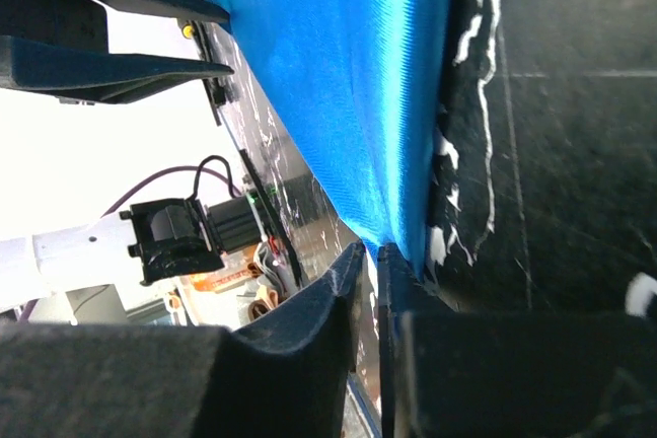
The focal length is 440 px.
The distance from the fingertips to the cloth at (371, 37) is 7.4 cm.
